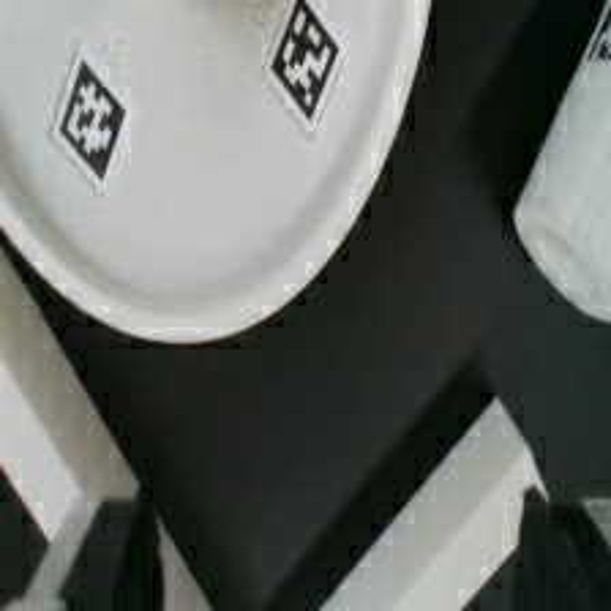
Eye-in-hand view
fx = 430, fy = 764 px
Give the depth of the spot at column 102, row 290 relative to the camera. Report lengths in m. 0.176m
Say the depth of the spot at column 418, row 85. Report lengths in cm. 18.3cm
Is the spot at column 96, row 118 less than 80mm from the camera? nope
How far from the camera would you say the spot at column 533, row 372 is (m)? 0.206m
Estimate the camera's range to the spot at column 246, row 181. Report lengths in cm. 17.7cm
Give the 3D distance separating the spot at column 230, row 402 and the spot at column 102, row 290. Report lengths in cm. 6.2cm
